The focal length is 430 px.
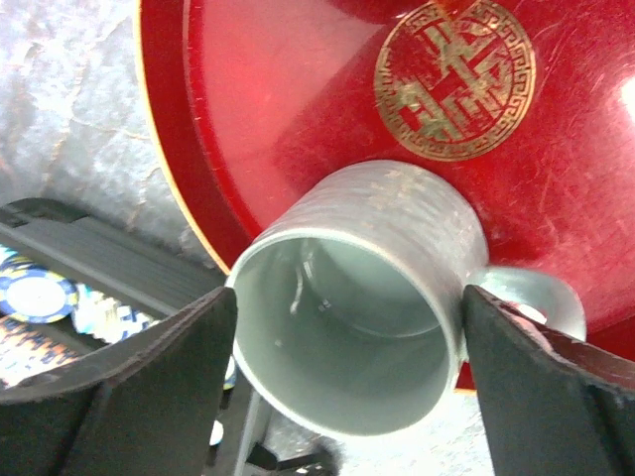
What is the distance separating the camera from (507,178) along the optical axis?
0.639 ft

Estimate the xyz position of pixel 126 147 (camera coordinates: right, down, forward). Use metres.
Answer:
(-0.118, -0.057, 0.278)

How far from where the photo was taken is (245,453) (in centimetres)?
26.7

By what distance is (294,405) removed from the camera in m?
0.17

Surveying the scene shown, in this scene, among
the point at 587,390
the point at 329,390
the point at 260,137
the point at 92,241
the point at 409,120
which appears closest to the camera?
the point at 587,390

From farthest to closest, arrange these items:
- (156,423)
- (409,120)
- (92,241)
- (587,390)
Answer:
1. (92,241)
2. (409,120)
3. (156,423)
4. (587,390)

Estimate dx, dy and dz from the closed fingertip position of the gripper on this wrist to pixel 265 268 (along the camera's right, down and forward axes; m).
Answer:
(-0.031, -0.007, 0.028)

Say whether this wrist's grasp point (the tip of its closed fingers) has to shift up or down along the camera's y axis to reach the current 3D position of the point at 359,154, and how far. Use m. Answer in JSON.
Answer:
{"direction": "up", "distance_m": 0.062}

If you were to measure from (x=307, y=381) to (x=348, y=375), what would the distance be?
0.02 meters

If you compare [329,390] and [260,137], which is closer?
[329,390]

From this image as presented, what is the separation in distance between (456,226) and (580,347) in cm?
9.1

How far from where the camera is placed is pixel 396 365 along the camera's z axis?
18.8cm

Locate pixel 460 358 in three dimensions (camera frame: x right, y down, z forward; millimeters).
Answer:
(48, 41, 141)

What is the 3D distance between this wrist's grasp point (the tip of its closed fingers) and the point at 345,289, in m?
0.07

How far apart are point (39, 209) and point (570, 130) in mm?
311

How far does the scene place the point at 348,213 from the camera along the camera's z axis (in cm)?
14.4

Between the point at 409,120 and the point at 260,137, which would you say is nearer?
the point at 409,120

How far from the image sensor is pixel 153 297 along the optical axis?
24.4 cm

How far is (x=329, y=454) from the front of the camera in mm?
308

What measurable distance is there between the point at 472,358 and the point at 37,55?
30.5cm

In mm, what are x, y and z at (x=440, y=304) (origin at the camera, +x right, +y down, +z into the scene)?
(39, 21, 131)

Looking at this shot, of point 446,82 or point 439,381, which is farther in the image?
point 446,82

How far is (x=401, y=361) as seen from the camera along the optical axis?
0.623ft

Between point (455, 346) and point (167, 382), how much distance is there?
0.285 ft

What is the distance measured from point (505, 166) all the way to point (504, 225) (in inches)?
1.16

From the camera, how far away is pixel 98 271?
25.3cm

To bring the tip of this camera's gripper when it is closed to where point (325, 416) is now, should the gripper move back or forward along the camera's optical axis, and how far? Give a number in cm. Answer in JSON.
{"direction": "forward", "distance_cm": 2.1}
